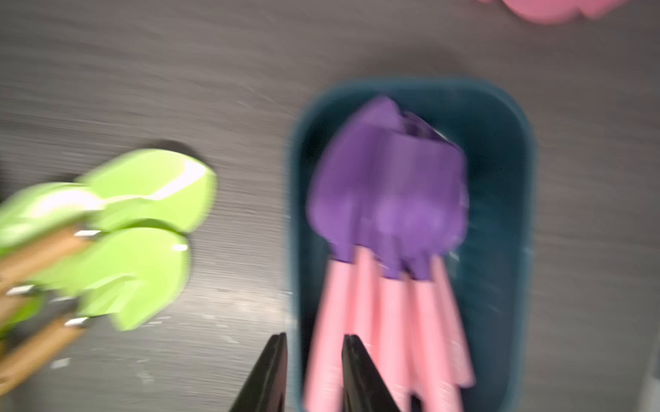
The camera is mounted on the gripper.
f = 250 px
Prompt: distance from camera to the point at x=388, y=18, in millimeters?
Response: 214 mm or so.

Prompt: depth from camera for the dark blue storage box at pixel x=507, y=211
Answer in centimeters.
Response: About 19 cm.

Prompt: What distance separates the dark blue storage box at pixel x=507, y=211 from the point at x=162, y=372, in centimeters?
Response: Roughly 33 cm in a straight line.

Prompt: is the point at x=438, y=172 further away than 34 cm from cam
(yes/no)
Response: No.

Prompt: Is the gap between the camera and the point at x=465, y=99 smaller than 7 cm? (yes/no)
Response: No.

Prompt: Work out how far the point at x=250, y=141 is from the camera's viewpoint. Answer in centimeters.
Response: I'd say 22 cm.

